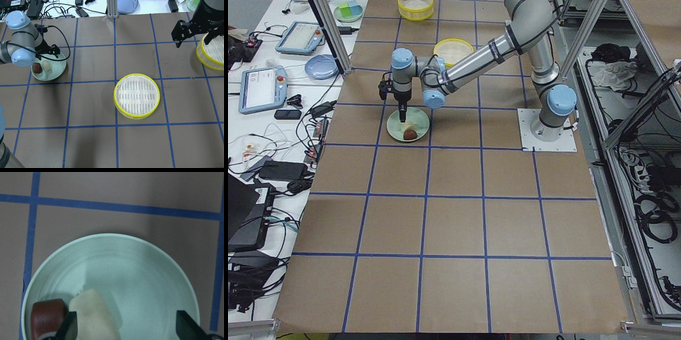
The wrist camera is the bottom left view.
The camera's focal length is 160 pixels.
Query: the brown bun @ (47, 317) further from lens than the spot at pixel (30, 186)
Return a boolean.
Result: false
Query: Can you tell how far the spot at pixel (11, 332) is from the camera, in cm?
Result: approximately 21.1cm
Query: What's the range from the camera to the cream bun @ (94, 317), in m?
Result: approximately 0.202m
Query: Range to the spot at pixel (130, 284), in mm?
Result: approximately 202mm
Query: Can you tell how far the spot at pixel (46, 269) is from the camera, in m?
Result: approximately 0.186m
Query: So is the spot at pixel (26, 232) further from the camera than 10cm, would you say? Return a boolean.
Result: true
